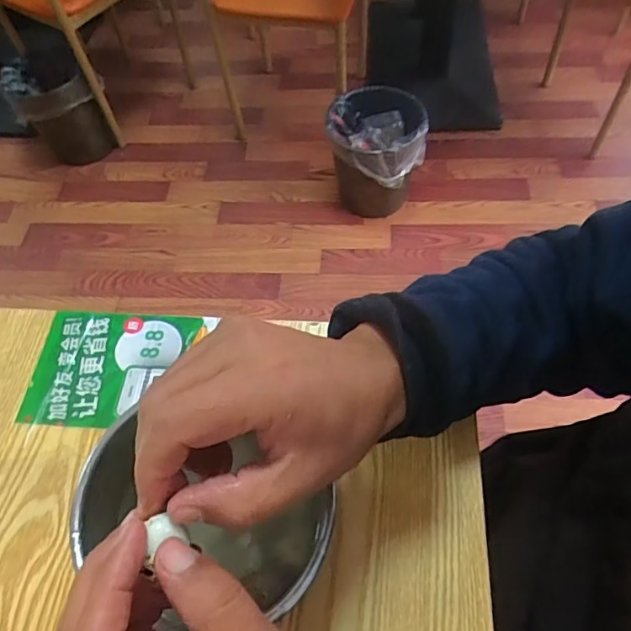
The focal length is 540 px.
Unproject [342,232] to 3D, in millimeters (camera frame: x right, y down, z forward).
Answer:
(73, -228, 1481)

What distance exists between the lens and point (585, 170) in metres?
1.538

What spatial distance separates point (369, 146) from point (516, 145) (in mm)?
546

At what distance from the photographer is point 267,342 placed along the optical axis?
0.235 m

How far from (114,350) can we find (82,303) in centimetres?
99.2

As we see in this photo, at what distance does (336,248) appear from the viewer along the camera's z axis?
1450mm

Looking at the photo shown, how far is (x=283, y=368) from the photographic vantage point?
0.225m

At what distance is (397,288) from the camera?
1369 millimetres

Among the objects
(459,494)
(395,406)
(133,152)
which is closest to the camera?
(395,406)

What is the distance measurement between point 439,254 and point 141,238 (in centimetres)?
79.7

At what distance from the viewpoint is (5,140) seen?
1.634m

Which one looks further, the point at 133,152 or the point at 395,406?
the point at 133,152

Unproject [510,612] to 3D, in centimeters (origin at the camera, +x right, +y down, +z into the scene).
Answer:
(14.6, 22.3, 40.4)

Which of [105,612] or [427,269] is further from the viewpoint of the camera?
[427,269]

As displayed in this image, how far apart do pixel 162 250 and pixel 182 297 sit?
0.180 meters

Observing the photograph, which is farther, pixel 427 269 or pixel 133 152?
pixel 133 152

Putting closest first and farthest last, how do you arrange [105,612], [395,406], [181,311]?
1. [105,612]
2. [395,406]
3. [181,311]

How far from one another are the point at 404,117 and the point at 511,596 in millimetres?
1209

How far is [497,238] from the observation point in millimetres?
1430

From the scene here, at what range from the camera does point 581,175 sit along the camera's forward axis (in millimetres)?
1529

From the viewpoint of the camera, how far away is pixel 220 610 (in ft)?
0.663

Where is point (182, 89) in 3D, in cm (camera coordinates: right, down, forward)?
(-39.8, -67.9, 161.9)

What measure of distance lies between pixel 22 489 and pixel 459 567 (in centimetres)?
30.4
